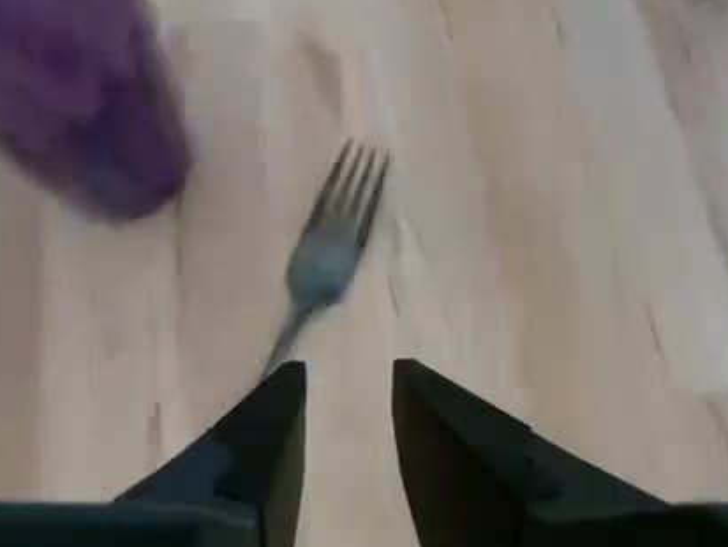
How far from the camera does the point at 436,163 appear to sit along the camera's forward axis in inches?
9.50

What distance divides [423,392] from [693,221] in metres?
0.19

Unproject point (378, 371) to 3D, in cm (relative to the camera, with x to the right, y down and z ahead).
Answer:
(0.5, 3.7, 21.6)

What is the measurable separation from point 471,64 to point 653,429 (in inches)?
6.39

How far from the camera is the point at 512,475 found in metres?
0.06

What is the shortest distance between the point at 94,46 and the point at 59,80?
0.046 feet

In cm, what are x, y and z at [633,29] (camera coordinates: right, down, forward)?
(11.6, -10.6, 26.2)

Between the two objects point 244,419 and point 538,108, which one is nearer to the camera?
point 244,419

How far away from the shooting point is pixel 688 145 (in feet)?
0.81

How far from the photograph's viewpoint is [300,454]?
0.08 m

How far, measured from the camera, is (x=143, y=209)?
227 mm

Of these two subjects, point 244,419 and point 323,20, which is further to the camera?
point 323,20

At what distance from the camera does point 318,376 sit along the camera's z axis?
21.5cm

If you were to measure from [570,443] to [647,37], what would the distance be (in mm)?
176

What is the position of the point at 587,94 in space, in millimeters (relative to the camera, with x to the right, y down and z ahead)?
(93, -75, 252)

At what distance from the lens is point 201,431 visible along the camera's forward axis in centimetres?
20.8

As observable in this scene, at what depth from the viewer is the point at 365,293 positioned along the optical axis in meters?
0.23

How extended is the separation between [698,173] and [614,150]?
33 millimetres

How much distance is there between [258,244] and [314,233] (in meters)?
0.02

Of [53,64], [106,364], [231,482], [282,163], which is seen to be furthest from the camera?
[282,163]

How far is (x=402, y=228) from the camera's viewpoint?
23.3 cm

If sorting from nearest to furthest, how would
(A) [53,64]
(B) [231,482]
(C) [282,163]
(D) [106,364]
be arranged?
(B) [231,482], (A) [53,64], (D) [106,364], (C) [282,163]

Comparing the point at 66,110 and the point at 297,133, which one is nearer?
the point at 66,110
